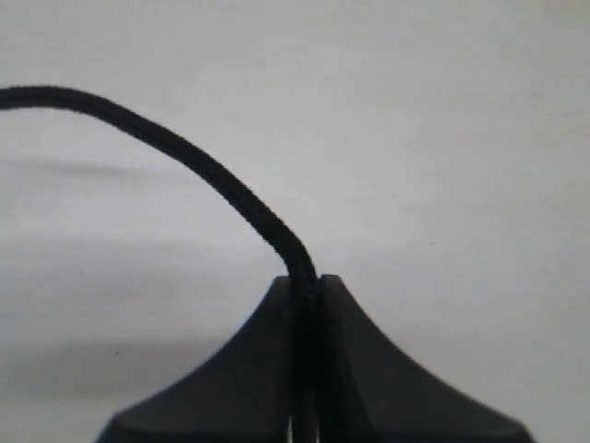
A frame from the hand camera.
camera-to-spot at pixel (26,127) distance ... 25.2 centimeters
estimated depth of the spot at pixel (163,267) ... 26.9 centimeters
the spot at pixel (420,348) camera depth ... 32.8 centimeters
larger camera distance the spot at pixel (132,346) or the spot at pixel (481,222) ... the spot at pixel (481,222)
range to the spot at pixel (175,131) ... 28.1 centimeters
